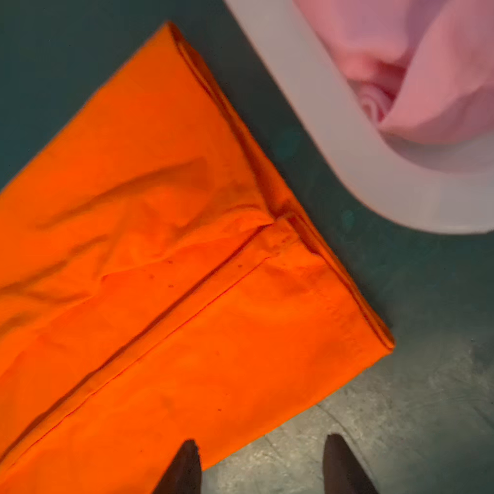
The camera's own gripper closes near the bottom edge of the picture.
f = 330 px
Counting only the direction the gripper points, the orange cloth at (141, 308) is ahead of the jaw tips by 12 cm.
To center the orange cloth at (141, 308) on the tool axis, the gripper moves 7 cm left and 3 cm down.
